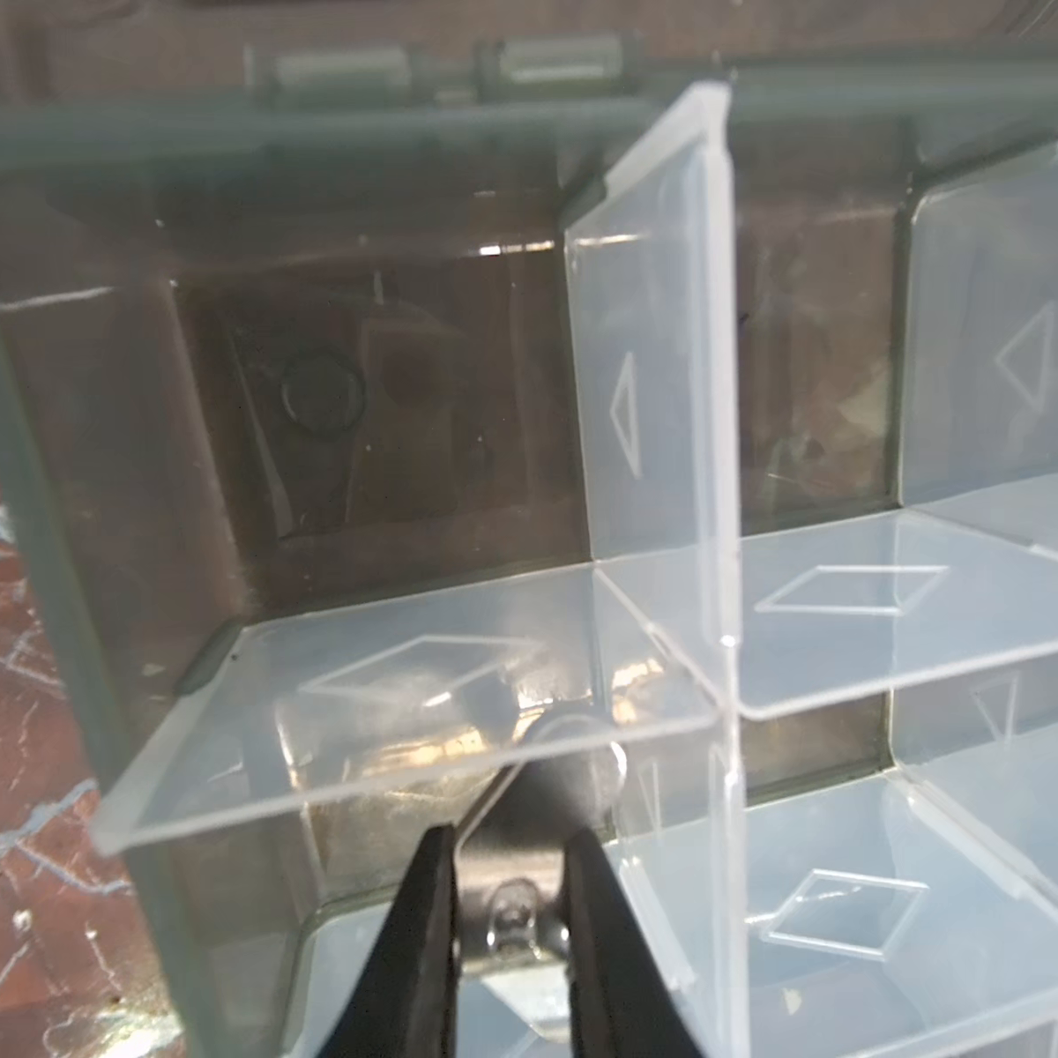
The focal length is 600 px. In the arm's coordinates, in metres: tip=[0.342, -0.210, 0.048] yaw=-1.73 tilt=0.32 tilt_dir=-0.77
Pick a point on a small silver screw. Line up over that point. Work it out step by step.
Small silver screw: pixel (512, 915)
Spot straight below the gripper: (516, 870)
Gap right in the image ≈ -0.002 m
Gap up in the image ≈ 0.002 m
Image right, in the arm's axes = (cos(yaw), sin(yaw)) = (cos(-1.73), sin(-1.73)) = (-0.159, -0.987)
Image up, in the arm's axes = (-sin(yaw), cos(yaw)) = (0.987, -0.159)
Move = gap right · image right + gap up · image up = -0.002 · (-0.159, -0.987) + 0.002 · (0.987, -0.159) = (0.002, 0.002) m
Goal = tip + move = (0.342, -0.210) + (0.002, 0.002) = (0.344, -0.208) m
Distance to move = √(0.002² + 0.002²) = 0.003 m
Lined up to begin with (within 0.02 m)? 0.003 < 0.02, so yes
